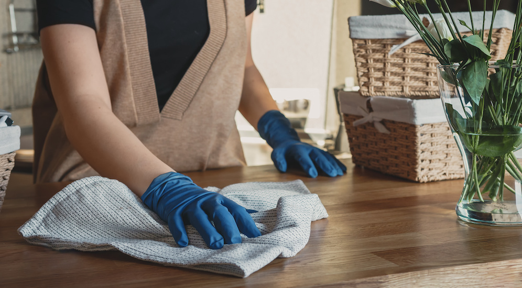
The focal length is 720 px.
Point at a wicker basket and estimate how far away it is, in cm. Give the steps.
Pixel: (406, 65)
Edges: (358, 75), (507, 48)
Apparent size = sqrt((507 - 358)^2 + (75 - 48)^2) = 151 px
Real size ≈ 29.0 cm
Depth = focal length * real size / apparent size = 720 * 29.0 / 151 = 138.3 cm
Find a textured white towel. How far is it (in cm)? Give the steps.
Pixel: (152, 237)
Edges: (20, 226), (326, 216)
Apparent size = sqrt((326 - 20)^2 + (226 - 216)^2) = 306 px
Real size ≈ 44.4 cm
Depth = focal length * real size / apparent size = 720 * 44.4 / 306 = 104.5 cm
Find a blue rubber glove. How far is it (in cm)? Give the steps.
Pixel: (197, 211)
Edges: (147, 189), (260, 235)
Apparent size = sqrt((260 - 147)^2 + (235 - 189)^2) = 122 px
Real size ≈ 17.9 cm
Depth = focal length * real size / apparent size = 720 * 17.9 / 122 = 105.6 cm
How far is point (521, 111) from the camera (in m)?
1.029
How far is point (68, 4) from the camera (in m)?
1.340
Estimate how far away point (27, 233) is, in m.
1.024
